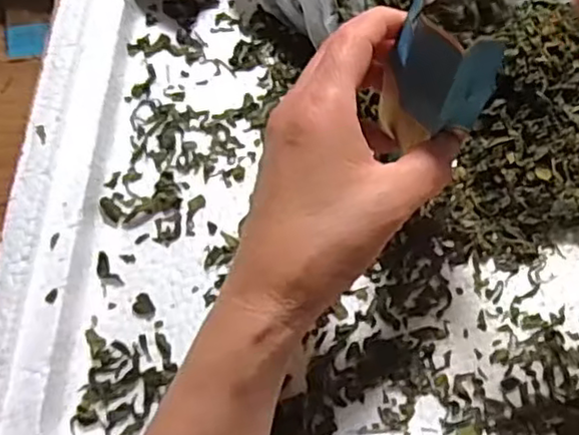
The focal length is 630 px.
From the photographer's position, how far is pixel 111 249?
373 mm

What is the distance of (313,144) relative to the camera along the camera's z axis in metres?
0.258

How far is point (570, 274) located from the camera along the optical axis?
334 millimetres

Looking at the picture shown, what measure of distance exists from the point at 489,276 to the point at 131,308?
18.8 centimetres

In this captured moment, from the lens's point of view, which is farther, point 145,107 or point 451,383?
point 145,107

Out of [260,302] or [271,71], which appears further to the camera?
[271,71]

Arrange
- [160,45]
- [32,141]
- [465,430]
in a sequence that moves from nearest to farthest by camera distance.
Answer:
[465,430]
[32,141]
[160,45]

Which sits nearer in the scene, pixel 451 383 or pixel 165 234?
pixel 451 383

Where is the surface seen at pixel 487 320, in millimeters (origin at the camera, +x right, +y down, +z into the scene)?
(105, 54, 334)

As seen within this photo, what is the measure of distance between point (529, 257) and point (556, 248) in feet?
0.055

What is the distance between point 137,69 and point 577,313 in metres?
0.291

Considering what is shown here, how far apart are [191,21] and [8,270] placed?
0.173 metres

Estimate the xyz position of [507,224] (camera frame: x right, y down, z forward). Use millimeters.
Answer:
(120, 4, 339)

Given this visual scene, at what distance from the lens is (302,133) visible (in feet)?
0.850

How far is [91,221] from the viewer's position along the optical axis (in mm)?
370

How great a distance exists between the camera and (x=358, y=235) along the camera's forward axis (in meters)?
0.256

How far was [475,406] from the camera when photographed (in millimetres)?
323

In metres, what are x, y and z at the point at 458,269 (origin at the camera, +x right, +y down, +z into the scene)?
(0.092, 0.028, 0.343)

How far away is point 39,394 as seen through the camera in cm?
33.7

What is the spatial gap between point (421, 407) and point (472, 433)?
0.028 m

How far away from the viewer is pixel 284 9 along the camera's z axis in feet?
1.215

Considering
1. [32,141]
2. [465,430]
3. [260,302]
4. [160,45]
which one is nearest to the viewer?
[260,302]

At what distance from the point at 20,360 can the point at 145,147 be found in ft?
0.397
